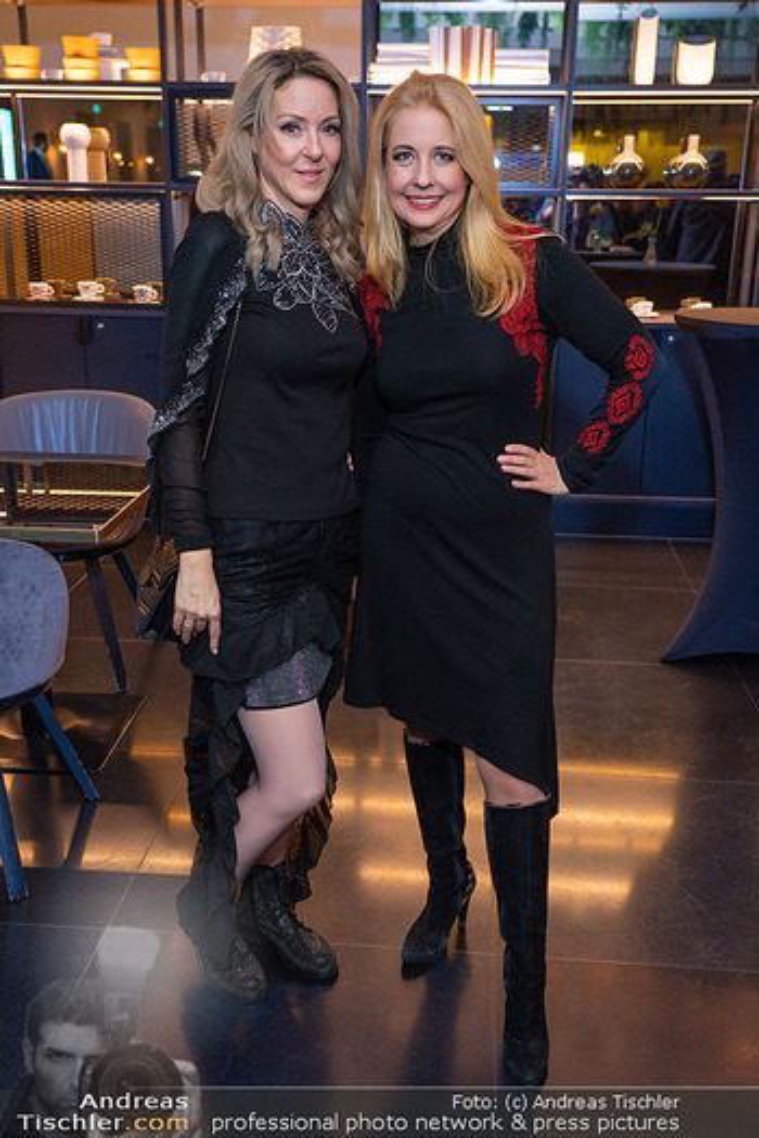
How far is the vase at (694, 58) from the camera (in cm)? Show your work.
Edge pixels: (694, 37), (694, 86)
Physical size ~ 21.3 cm
Size in the image = 86 - 37 = 49 px
Focal length ~ 1110 px
Distance = focal length * physical size / size in the image = 1110 * 21.3 / 49 = 482.5 cm
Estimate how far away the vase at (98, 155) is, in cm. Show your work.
Edge pixels: (99, 127), (97, 183)
Physical size ~ 27.1 cm
Size in the image = sqrt((99 - 97)**2 + (183 - 127)**2) = 56 px
Distance = focal length * physical size / size in the image = 1110 * 27.1 / 56 = 537.2 cm
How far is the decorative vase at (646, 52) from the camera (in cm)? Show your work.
Edge pixels: (648, 9), (641, 86)
Physical size ~ 33.2 cm
Size in the image = sqrt((648 - 641)**2 + (86 - 9)**2) = 77 px
Distance = focal length * physical size / size in the image = 1110 * 33.2 / 77 = 478.6 cm
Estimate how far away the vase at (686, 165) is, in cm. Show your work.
Edge pixels: (688, 135), (688, 189)
Physical size ~ 23.9 cm
Size in the image = 189 - 135 = 54 px
Distance = focal length * physical size / size in the image = 1110 * 23.9 / 54 = 491.3 cm
